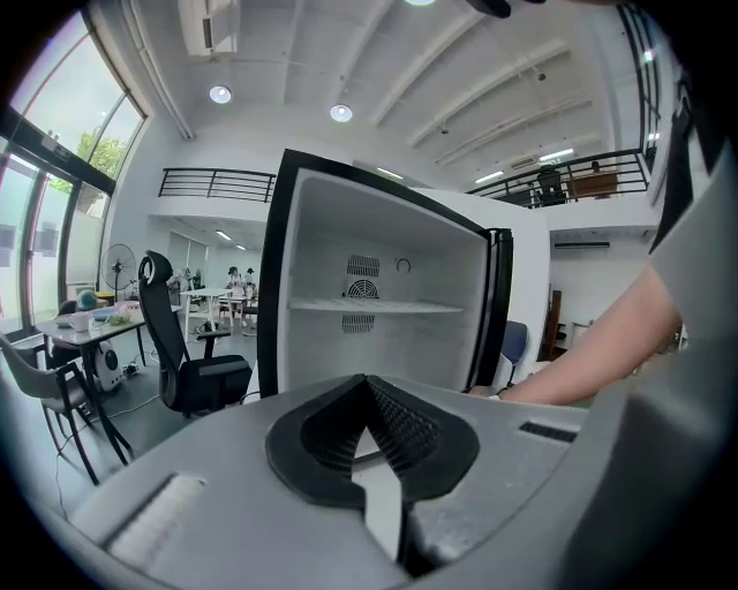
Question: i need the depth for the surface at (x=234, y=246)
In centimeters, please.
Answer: The z-distance from the camera to the surface at (x=234, y=246) is 417.5 centimeters.

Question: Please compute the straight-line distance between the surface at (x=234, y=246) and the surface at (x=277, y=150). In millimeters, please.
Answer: The distance from the surface at (x=234, y=246) to the surface at (x=277, y=150) is 2813 millimeters.

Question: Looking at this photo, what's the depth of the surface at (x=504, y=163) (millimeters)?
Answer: From where the picture was taken, the surface at (x=504, y=163) is about 3869 millimeters away.

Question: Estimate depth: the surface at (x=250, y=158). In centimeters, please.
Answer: Relative to the camera, the surface at (x=250, y=158) sits at a depth of 304.4 centimeters.

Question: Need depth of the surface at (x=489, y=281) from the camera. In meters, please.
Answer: The surface at (x=489, y=281) lies at roughly 0.327 meters from the camera.

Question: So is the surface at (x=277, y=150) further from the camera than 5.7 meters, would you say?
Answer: No

